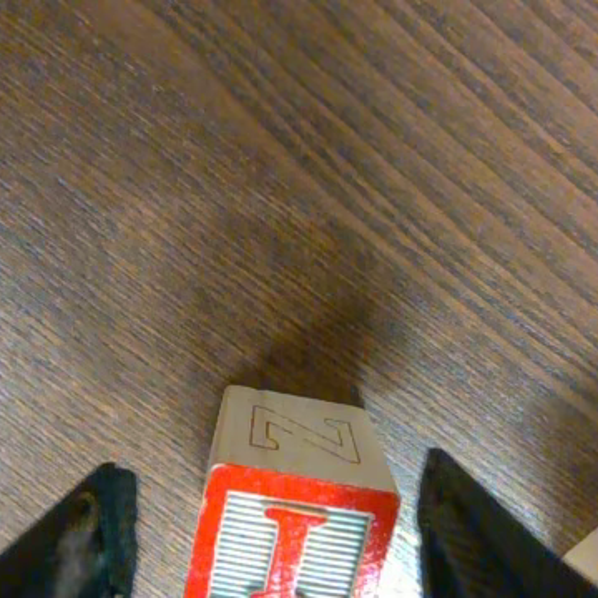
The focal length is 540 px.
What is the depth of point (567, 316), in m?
0.107
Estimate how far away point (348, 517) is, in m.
0.082
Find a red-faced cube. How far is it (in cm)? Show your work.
Location: (299, 505)
Edge pixels: (205, 490), (395, 524)
Apparent size = √((395 - 205)² + (524 - 490)²) = 193 px
Actual size ≈ 2.9 cm
Depth = focal length × actual size / apparent size = 540 × 2.9 / 193 = 8.1 cm
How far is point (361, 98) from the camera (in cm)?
9.9
